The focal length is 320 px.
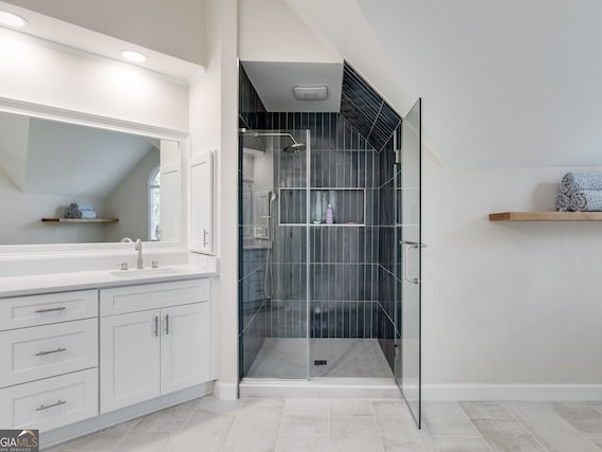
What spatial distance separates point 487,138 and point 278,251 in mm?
1725

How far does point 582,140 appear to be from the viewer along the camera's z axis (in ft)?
6.68

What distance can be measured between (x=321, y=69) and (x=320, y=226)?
1585mm

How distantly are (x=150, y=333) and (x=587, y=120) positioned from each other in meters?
3.04

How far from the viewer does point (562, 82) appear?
5.46 ft

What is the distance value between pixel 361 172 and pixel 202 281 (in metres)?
2.04

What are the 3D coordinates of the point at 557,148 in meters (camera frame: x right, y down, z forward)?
(1.72, -0.52, 2.11)

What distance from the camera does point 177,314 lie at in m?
2.25

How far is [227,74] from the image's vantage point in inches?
94.0

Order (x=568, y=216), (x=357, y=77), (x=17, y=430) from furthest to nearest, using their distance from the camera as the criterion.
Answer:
(x=357, y=77) → (x=568, y=216) → (x=17, y=430)

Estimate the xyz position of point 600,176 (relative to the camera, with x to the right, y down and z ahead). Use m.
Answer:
(2.01, -0.33, 2.10)

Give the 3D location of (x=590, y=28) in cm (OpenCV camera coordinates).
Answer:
(129, -88, 140)

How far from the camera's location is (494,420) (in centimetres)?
205

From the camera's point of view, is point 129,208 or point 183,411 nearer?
point 183,411

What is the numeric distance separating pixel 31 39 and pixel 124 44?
542 mm

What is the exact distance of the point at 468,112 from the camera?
6.27 feet

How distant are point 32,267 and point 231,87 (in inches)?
71.3

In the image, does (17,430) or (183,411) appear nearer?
(17,430)

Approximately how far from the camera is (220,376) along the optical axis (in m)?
2.38

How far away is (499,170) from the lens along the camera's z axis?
7.53 feet

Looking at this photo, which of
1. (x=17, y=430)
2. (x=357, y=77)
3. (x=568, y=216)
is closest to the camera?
(x=17, y=430)

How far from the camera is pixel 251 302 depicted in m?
2.65

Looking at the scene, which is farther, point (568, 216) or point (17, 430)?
point (568, 216)
